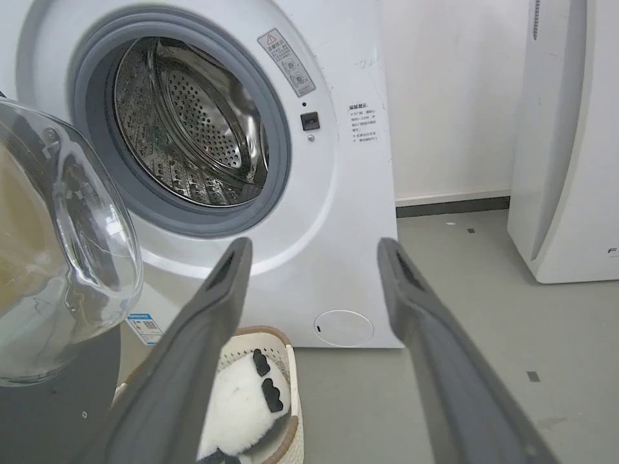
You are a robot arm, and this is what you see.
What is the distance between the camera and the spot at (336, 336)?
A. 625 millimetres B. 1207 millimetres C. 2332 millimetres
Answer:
A
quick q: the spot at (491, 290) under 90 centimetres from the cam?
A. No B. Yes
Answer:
B
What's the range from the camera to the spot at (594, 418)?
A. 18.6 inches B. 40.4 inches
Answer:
A
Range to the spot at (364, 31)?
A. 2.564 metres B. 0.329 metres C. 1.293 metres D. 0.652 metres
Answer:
B
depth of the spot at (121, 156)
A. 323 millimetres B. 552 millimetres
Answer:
B
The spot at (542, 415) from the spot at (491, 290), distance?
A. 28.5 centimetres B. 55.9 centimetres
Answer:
A
